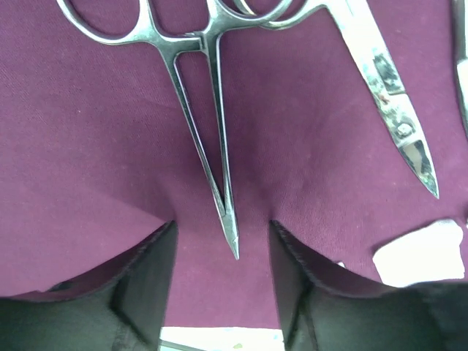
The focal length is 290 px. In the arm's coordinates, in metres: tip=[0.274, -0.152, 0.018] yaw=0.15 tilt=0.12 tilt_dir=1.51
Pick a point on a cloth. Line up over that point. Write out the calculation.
Cloth: at (101, 166)
Where the gripper would land: (223, 220)
Gap right in the picture ≈ -0.053 m
Gap up in the picture ≈ 0.037 m
Picture right, in the arm's axes = (cos(yaw), sin(yaw)) = (cos(0.15), sin(0.15)) = (0.989, 0.149)
Picture up, in the arm's axes = (-sin(yaw), cos(yaw)) = (-0.149, 0.989)
Move = gap right × picture right + gap up × picture up = -0.053 × (0.989, 0.149) + 0.037 × (-0.149, 0.989) = (-0.058, 0.029) m
Target = tip + move = (0.274, -0.152) + (-0.058, 0.029) = (0.216, -0.123) m
Length of the move = √((-0.058)² + 0.029²) = 0.065 m
Lined up before moving (within 0.02 m)? 0.065 ≥ 0.02, so no
